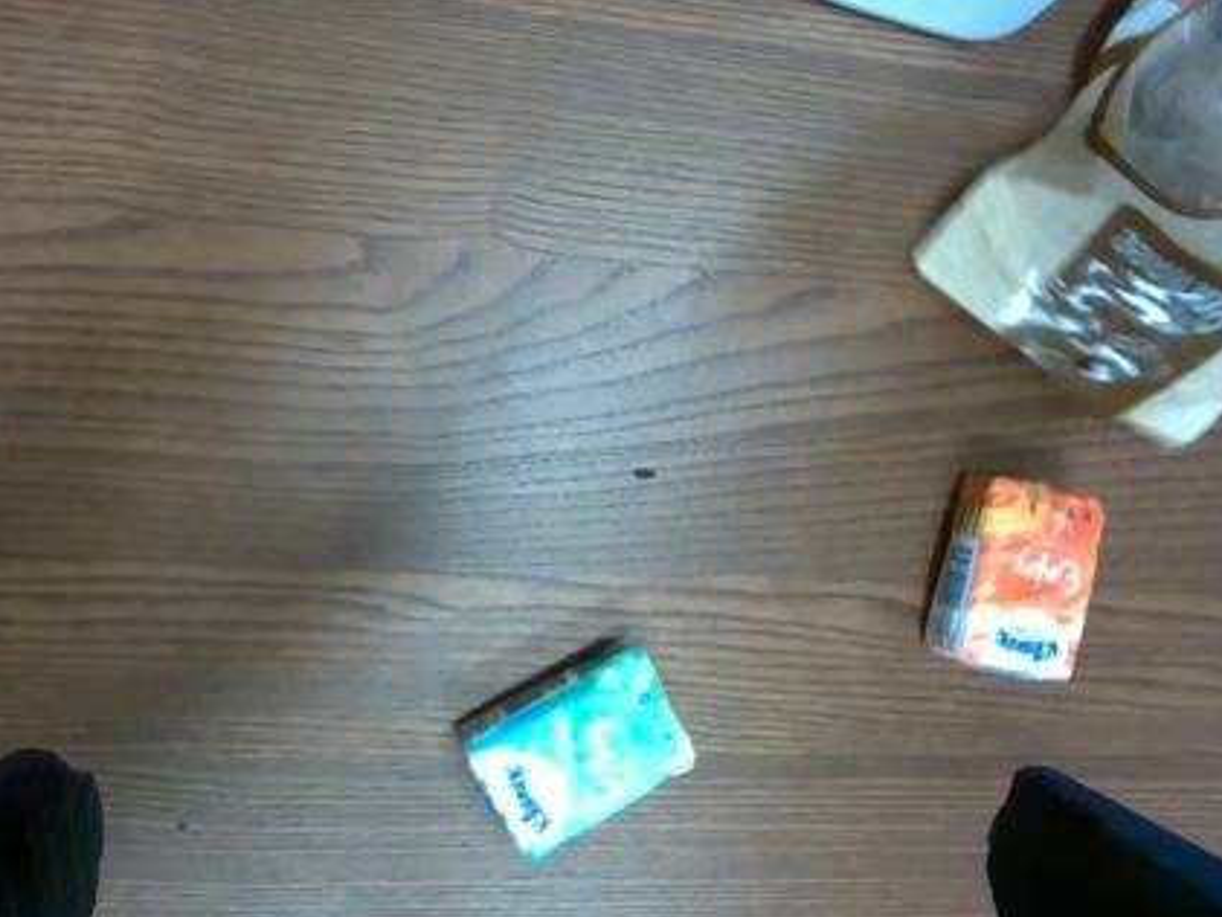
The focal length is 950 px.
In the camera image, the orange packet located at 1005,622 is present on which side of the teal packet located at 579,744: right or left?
right

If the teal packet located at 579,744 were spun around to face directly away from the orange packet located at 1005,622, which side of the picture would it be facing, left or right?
left

